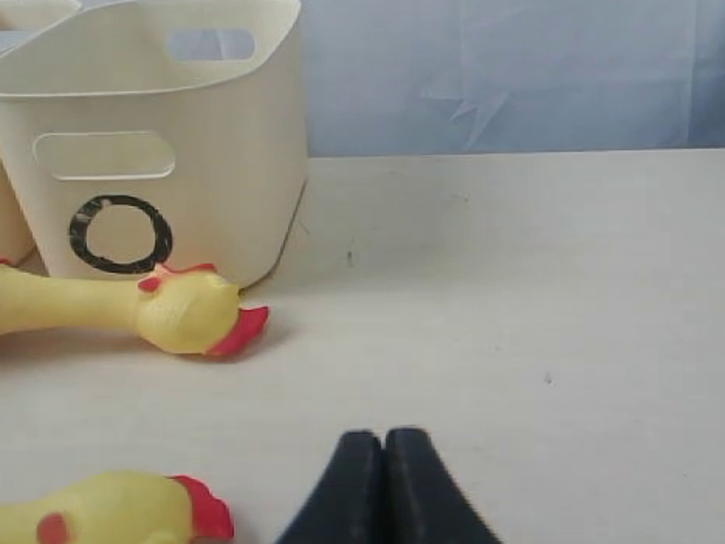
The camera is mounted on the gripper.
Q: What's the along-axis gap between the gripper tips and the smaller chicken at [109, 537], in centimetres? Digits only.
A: 15.0
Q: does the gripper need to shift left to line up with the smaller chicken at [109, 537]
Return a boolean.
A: True
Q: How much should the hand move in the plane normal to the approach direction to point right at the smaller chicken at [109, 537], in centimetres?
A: left: 10.6 / down: 12.9
